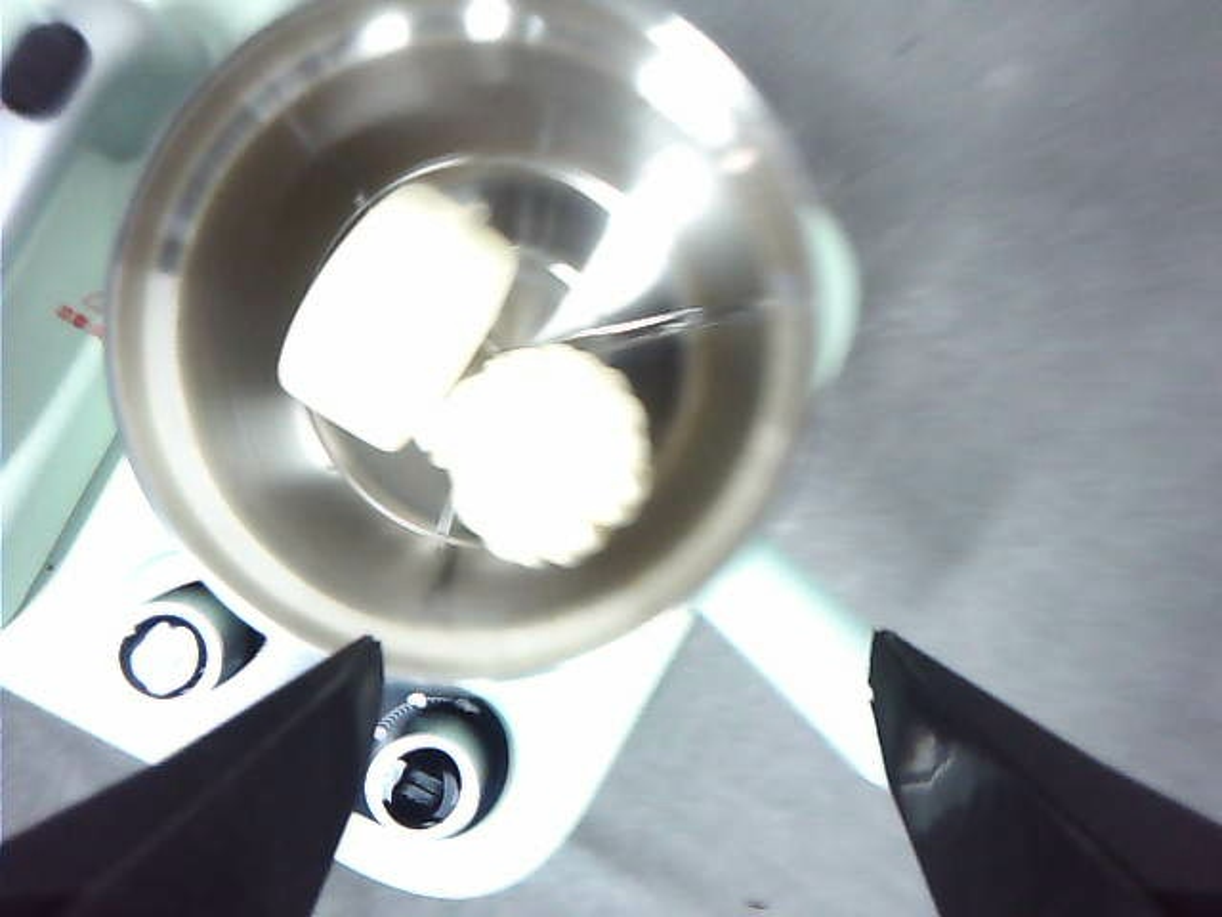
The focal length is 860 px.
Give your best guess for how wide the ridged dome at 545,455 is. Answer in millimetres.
About 54mm, judging by the image.
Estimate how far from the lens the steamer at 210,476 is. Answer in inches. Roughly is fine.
It's roughly 8in from the lens.
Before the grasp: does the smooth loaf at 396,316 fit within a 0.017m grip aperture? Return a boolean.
False
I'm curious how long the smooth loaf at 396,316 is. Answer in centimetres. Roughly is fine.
Probably 6cm.
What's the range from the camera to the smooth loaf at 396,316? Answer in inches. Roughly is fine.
Maybe 8in.
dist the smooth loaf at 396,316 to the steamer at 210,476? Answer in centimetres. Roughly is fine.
That's roughly 5cm.
